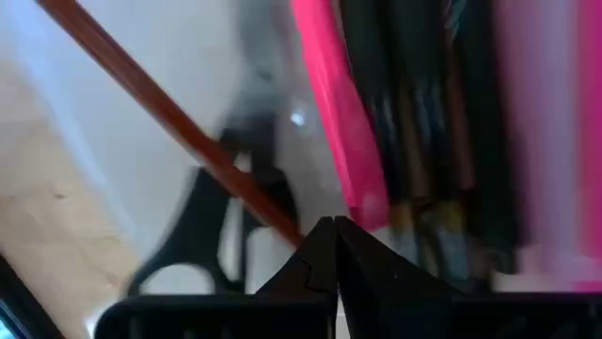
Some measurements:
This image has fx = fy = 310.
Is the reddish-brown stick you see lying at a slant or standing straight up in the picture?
It is lying at a slant.
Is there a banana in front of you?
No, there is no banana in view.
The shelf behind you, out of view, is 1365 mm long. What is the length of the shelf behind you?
1365 mm.
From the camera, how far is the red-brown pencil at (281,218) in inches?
5.1 inches
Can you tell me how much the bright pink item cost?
I can't tell its price.
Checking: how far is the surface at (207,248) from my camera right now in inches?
5.5 inches
